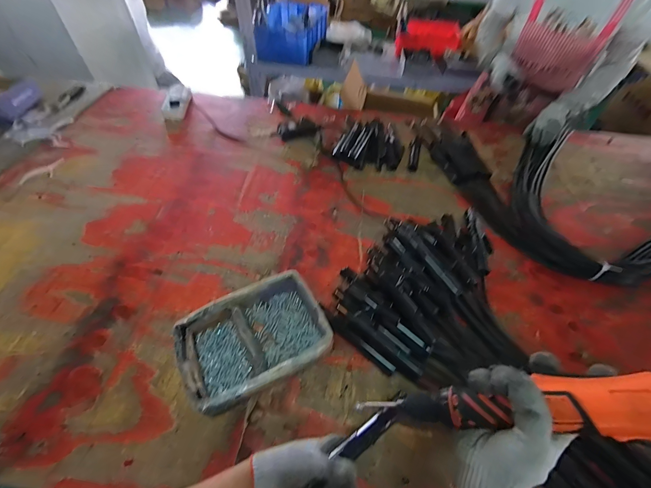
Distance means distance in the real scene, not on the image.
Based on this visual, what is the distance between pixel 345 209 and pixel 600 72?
3.184 feet

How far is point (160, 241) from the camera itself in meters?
0.728

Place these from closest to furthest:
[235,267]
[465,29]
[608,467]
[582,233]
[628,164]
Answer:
[608,467] → [235,267] → [582,233] → [628,164] → [465,29]

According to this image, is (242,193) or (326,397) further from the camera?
(242,193)

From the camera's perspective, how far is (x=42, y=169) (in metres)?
0.874

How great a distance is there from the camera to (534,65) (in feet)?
3.280

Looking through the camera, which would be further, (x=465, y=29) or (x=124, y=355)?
(x=465, y=29)

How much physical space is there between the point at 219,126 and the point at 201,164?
216 millimetres

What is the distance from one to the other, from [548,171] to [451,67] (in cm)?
122.7

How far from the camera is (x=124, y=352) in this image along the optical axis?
565 mm

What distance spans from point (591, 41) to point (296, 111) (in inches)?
37.53

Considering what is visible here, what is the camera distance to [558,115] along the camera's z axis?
1009mm

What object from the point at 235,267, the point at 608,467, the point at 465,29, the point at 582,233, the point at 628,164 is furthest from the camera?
the point at 465,29

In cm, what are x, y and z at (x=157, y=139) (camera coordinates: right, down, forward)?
(-56.0, -35.1, 100.4)

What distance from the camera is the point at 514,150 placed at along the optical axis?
1022mm

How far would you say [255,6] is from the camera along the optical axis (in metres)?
1.743

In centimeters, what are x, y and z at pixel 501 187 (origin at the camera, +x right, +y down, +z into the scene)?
(53.9, -17.4, 91.9)

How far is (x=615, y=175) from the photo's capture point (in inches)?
37.76

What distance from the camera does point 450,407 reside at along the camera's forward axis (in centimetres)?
31.0

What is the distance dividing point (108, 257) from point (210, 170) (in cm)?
35.9

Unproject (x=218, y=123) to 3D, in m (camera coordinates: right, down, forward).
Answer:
(-0.376, -0.423, 1.056)

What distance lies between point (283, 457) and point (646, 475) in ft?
1.802

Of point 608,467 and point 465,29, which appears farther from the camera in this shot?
point 465,29
